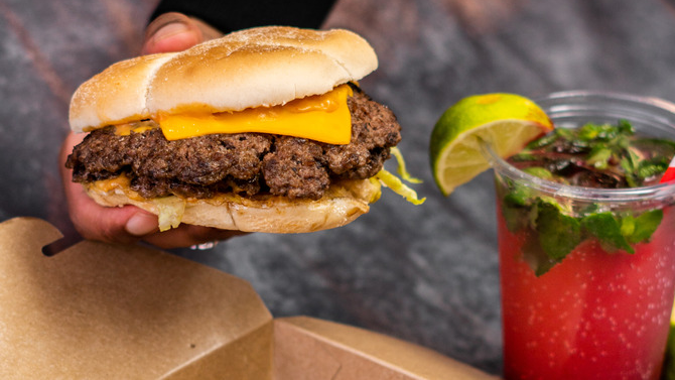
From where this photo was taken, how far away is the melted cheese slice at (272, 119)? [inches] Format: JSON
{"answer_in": 15.1}
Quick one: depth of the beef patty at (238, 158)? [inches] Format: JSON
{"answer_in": 15.0}
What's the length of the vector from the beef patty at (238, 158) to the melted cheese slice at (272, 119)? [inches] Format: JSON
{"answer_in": 0.8}
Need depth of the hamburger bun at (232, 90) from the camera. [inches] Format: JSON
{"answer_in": 14.6}
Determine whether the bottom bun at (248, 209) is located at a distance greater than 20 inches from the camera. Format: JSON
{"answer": false}
